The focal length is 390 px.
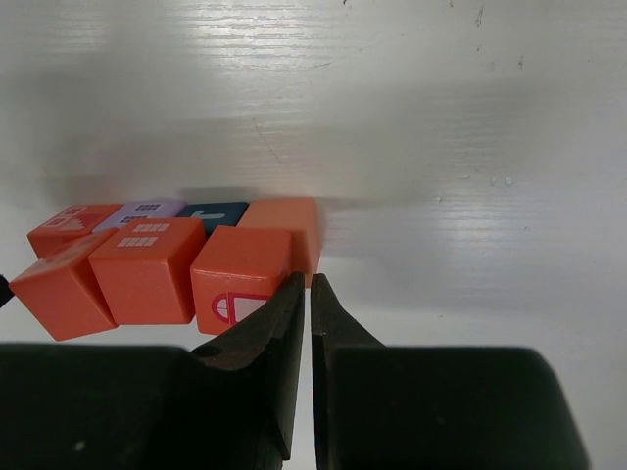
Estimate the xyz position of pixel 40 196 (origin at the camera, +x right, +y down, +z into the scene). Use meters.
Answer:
(-0.137, -0.017, 0.185)

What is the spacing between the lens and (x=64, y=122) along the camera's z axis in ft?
0.544

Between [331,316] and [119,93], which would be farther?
[119,93]

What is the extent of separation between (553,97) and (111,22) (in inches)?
6.69

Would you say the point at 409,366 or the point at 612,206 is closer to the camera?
the point at 409,366

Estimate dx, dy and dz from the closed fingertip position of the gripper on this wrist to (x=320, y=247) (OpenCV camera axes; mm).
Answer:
(5, -12, 32)

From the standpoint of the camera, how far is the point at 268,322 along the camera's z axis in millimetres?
93

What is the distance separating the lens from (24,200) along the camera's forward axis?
0.187 meters

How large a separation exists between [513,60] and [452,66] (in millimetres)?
22

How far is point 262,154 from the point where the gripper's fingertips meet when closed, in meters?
0.058

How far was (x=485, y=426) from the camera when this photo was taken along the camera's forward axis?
0.029 m

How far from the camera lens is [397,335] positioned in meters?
0.207

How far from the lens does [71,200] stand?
185mm

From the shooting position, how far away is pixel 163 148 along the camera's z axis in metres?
0.168

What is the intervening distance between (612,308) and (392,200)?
0.407ft

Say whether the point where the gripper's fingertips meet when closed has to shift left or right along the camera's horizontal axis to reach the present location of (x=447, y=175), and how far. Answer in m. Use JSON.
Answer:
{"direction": "right", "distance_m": 0.059}

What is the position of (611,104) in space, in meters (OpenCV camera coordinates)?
(0.109, -0.048, 0.143)

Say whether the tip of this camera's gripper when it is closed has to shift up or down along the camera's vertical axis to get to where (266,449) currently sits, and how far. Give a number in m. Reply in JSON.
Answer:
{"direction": "down", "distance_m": 0.020}

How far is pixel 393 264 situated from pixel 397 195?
0.119 feet

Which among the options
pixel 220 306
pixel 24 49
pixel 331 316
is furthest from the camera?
pixel 24 49

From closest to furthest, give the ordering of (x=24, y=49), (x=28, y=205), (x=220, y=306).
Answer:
(x=220, y=306), (x=24, y=49), (x=28, y=205)

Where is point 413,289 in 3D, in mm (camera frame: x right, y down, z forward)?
(46, 28, 192)

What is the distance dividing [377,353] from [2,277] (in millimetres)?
186

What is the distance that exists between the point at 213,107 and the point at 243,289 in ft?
0.258

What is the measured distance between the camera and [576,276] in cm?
17.9

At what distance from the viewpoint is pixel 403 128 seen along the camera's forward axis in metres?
0.154

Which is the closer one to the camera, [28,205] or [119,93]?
[119,93]
